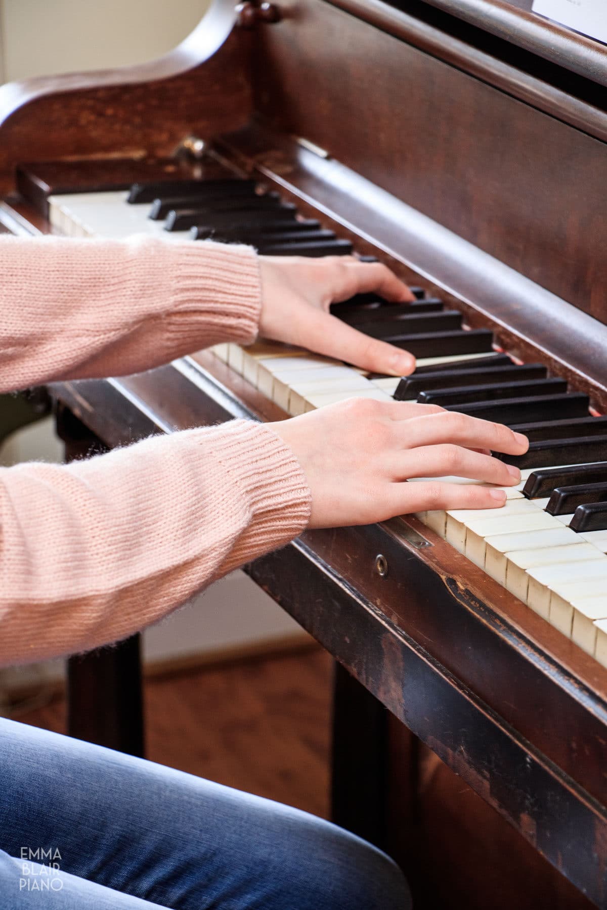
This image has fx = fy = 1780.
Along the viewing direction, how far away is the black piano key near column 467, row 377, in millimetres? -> 1149 mm
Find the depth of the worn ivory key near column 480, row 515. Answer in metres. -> 1.010 m
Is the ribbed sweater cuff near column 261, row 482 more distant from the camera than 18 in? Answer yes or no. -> yes
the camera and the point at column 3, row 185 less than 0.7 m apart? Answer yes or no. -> no
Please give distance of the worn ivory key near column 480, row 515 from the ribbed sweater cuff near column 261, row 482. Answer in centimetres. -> 12.5 cm
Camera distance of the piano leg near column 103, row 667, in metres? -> 1.512 m
